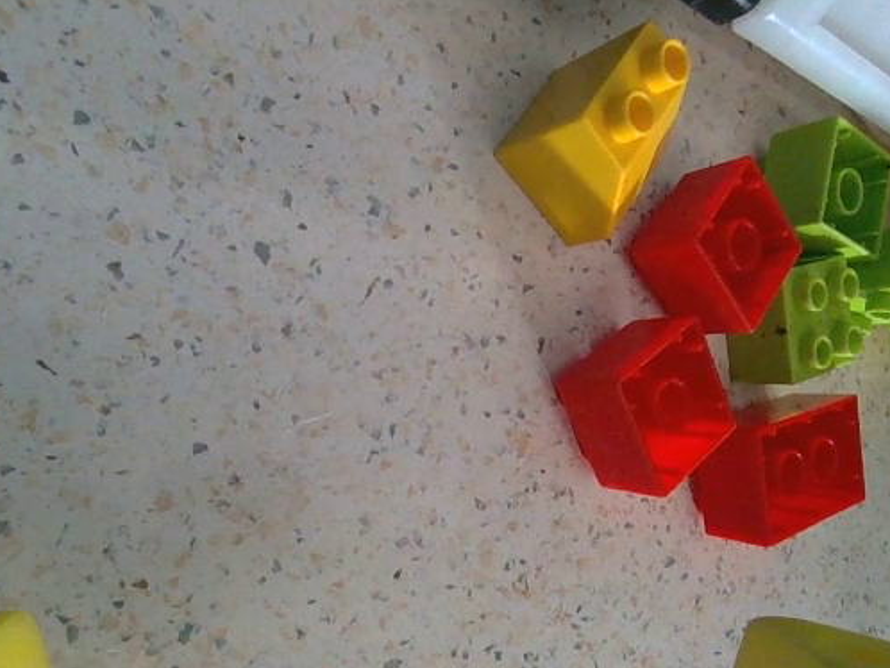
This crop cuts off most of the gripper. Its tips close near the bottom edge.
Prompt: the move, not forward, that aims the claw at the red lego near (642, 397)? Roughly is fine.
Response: right: 0.06 metres / up: 0.00 metres

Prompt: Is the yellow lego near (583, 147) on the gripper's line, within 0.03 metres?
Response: no

